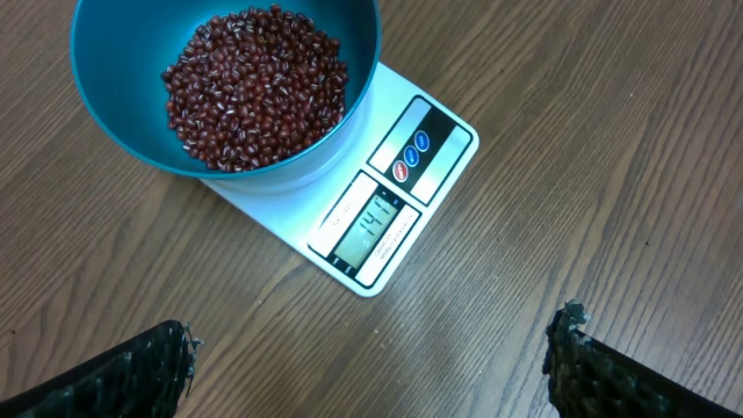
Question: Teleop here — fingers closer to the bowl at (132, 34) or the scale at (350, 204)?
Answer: scale

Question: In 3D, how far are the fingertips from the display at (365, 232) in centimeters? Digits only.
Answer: 17.5

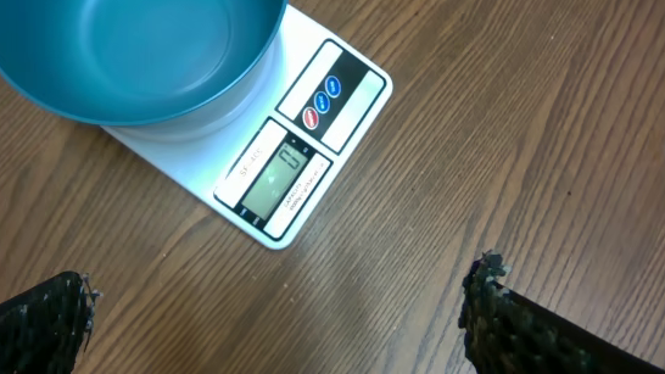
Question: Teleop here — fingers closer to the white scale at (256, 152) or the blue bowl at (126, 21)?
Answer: white scale

